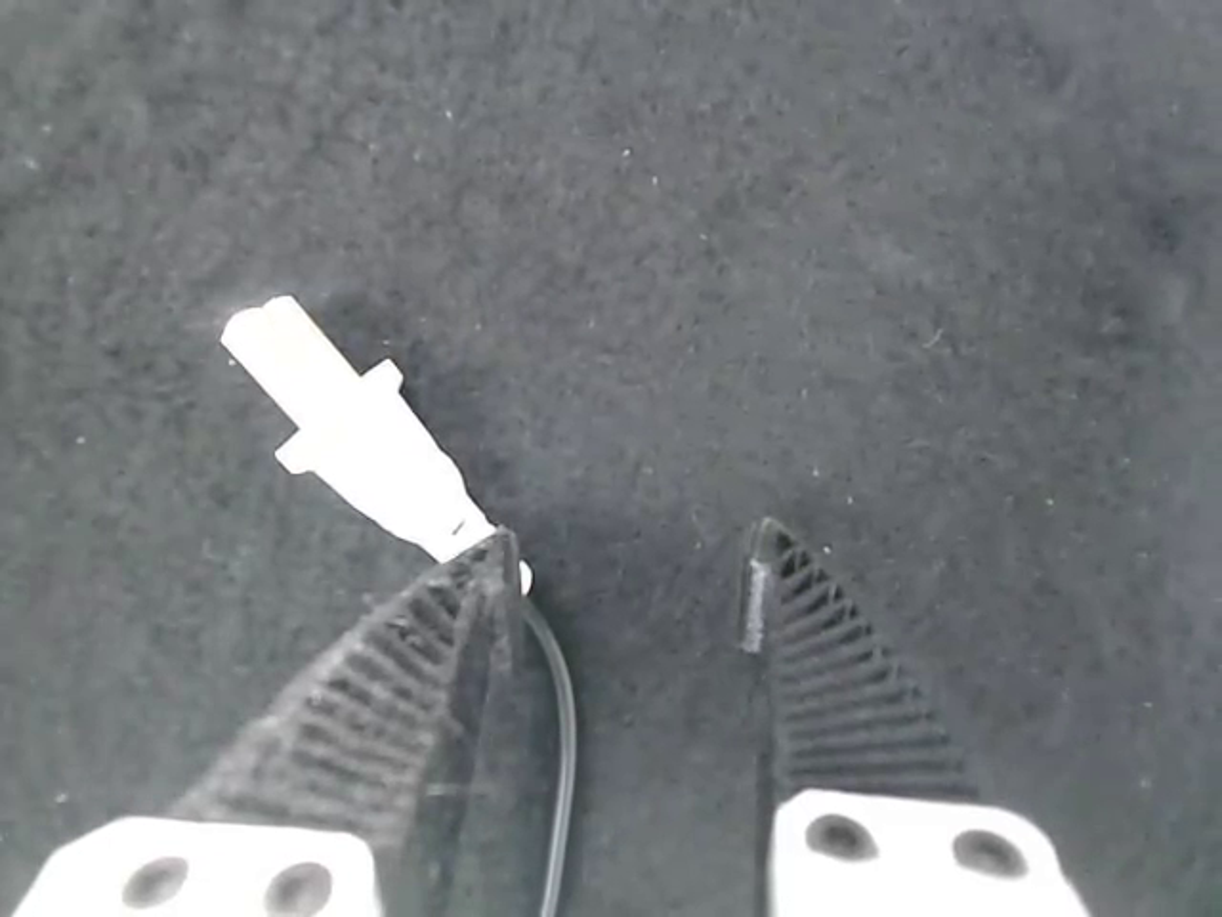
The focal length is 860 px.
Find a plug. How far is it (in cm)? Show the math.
Location: (354, 440)
Edges: (269, 300), (417, 545)
Apparent span = sqrt((417 - 269)**2 + (545 - 300)**2) = 286 px
Actual span ~ 4.1 cm
Distance = focal length * actual span / apparent span = 860 * 4.1 / 286 = 12.3 cm
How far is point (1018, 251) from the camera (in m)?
0.136
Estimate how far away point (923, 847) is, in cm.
7.4
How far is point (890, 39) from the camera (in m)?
0.133
